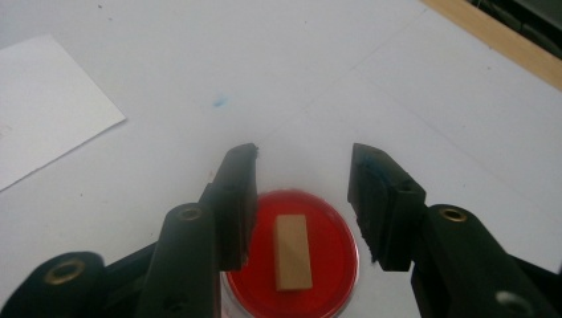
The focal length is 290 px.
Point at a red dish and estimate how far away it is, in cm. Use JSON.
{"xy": [318, 301], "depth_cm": 15.1}
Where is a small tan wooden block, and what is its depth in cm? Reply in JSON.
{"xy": [293, 274], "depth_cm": 13.3}
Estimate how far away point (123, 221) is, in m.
0.168
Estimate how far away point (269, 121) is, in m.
0.218
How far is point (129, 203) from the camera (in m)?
0.174
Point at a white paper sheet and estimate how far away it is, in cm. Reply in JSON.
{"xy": [57, 109], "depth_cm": 19.5}
